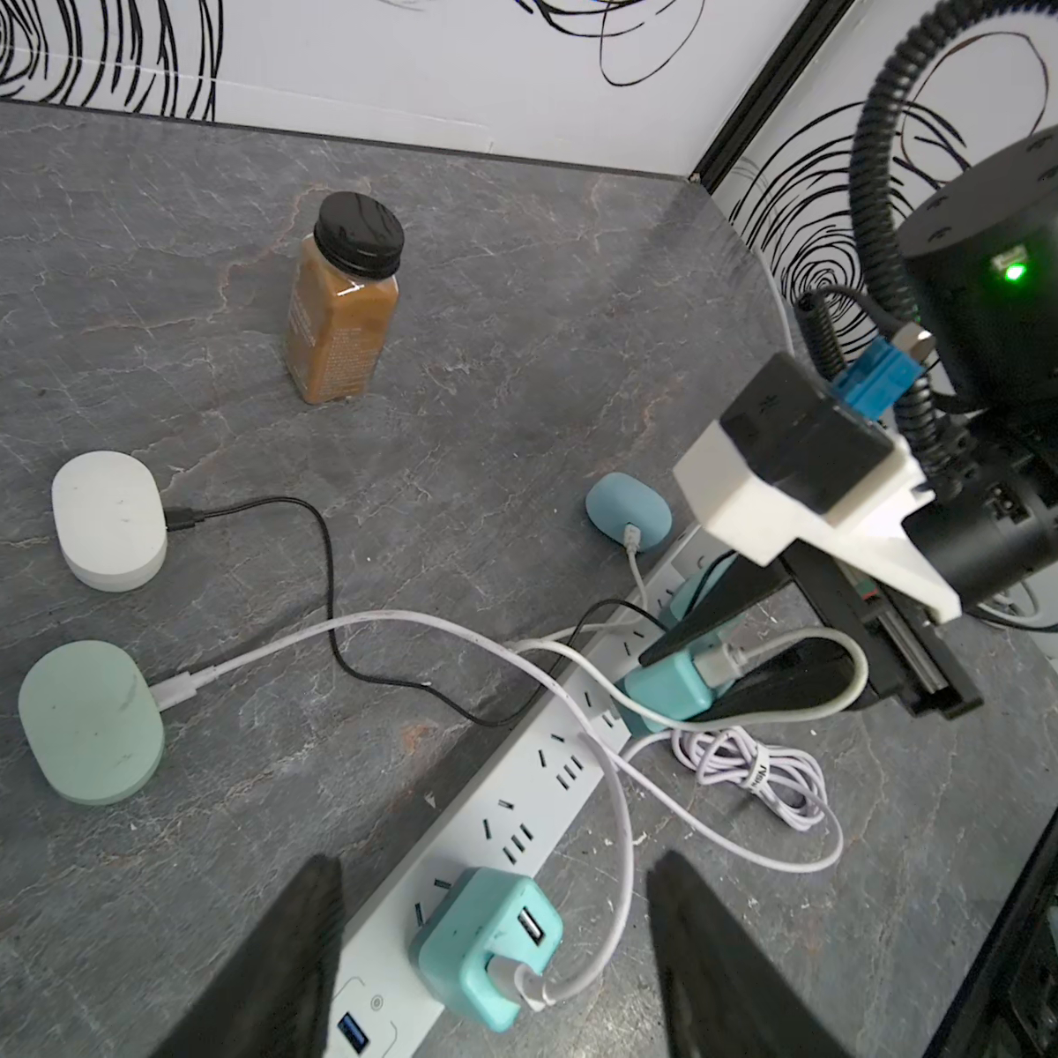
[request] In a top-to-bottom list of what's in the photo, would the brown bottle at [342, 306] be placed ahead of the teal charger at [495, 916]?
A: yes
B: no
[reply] A
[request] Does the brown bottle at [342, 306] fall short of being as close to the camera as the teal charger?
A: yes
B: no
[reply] A
